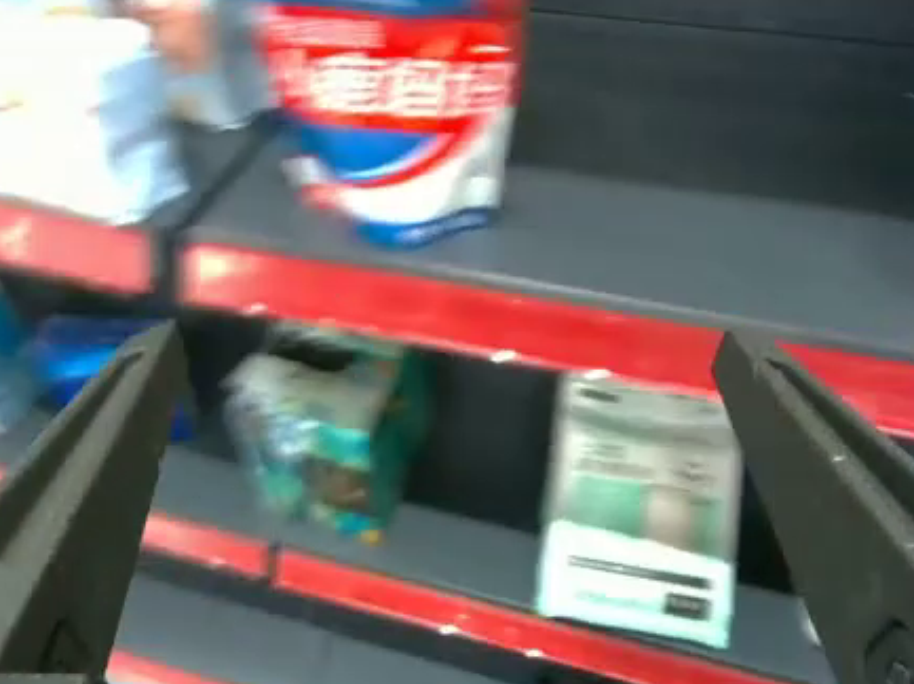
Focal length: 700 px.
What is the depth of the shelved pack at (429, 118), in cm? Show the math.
Real size ≈ 12.8 cm
Endpoints: (288, 118), (511, 118)
Size in pixels = 511 - 288 = 223 px
Distance = focal length · real size / size in pixels = 700 · 12.8 / 223 = 40.2 cm
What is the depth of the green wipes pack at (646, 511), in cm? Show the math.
Real size ≈ 17.3 cm
Endpoints: (548, 499), (734, 522)
Size in pixels = √((734 - 548)² + (522 - 499)²) = 187 px
Distance = focal length · real size / size in pixels = 700 · 17.3 / 187 = 64.8 cm
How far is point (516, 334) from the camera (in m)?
0.41
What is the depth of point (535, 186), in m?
0.48
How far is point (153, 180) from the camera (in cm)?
43.8
